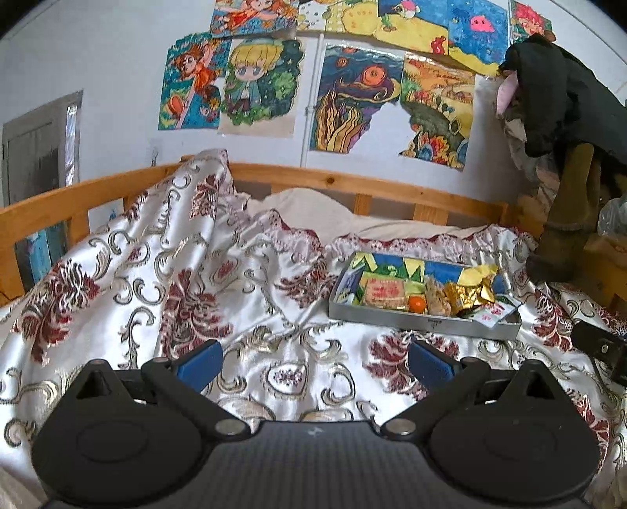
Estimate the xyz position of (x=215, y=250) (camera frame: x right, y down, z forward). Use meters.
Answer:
(-0.218, -0.047, 0.607)

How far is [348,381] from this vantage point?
1.204ft

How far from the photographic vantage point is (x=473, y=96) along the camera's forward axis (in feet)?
2.473

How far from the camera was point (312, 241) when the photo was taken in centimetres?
72.0

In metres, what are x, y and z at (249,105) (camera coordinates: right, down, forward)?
(-0.217, -0.547, 0.824)

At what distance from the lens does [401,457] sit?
4.9cm

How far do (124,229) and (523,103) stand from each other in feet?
3.021

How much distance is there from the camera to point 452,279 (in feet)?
2.103

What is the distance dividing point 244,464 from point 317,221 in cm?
76.9

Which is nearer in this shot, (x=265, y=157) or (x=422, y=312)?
(x=422, y=312)

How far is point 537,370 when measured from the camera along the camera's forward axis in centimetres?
7.2

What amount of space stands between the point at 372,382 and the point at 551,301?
1.467 ft

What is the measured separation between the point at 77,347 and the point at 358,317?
418 mm

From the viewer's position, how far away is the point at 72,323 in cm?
23.8

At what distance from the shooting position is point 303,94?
0.805 m

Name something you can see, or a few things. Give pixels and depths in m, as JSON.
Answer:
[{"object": "wooden bed rail", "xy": [334, 181], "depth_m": 0.855}, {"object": "white-and-red sachet", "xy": [493, 314], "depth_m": 0.434}, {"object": "satin bedspread", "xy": [188, 281], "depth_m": 0.393}, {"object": "shallow grey tin tray", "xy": [415, 322], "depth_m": 0.463}, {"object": "flat cracker pack", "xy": [383, 292], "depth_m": 0.515}]

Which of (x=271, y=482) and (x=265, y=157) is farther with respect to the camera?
(x=265, y=157)

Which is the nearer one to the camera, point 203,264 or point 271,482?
point 271,482
